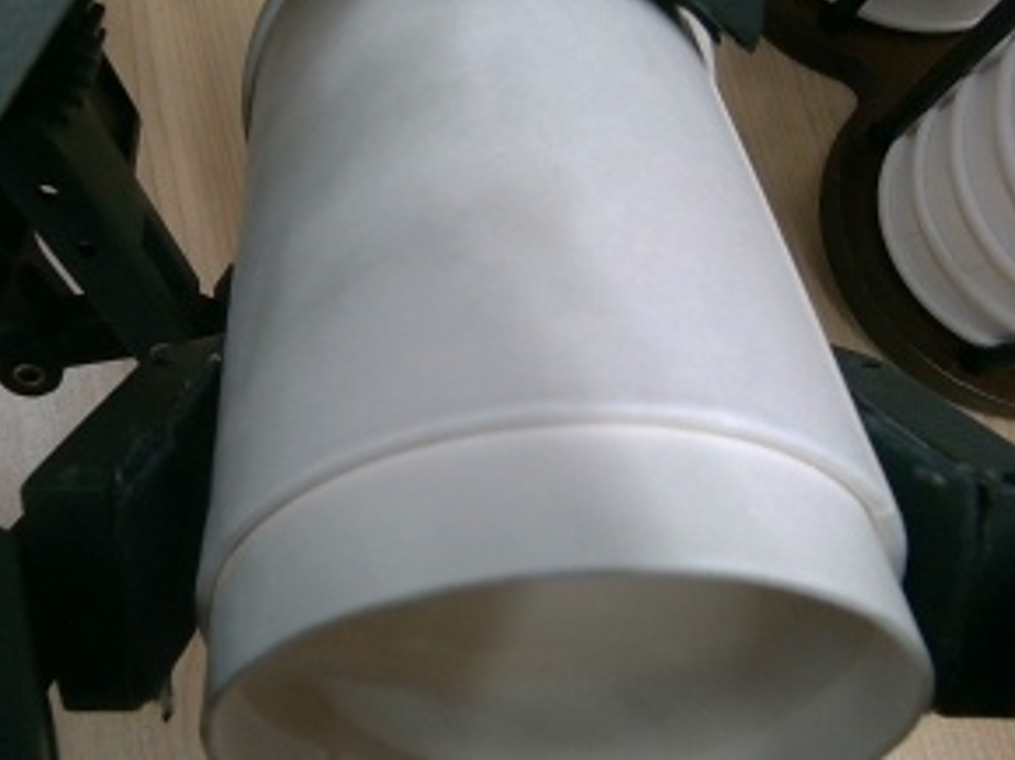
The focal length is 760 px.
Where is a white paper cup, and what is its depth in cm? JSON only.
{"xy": [558, 541], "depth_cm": 4.5}
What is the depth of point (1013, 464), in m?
0.067
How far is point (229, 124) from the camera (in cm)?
22.0
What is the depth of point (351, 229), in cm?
6.6
